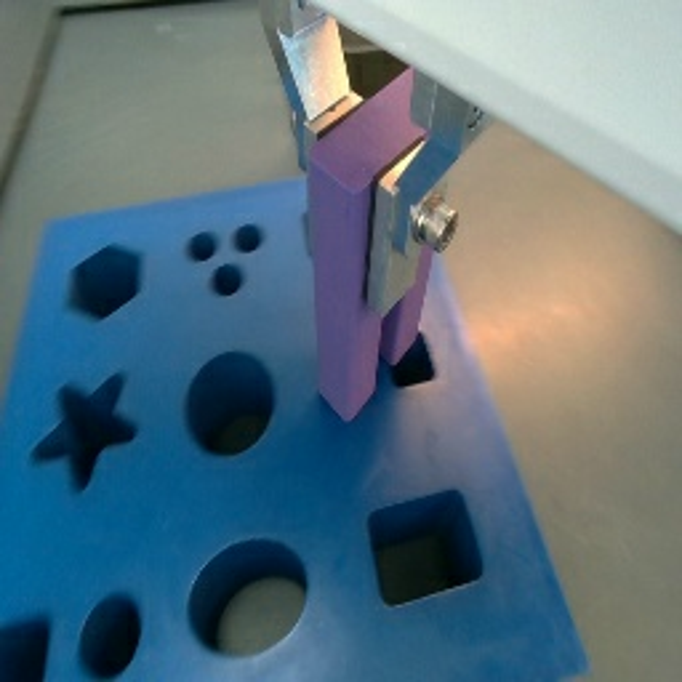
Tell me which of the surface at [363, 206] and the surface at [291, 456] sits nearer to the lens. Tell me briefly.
The surface at [363, 206] is closer to the camera.
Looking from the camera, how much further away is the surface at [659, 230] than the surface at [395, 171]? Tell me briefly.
The gap is 20.7 centimetres.
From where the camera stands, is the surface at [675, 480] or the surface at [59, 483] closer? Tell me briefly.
Pretty sure it's the surface at [59, 483].
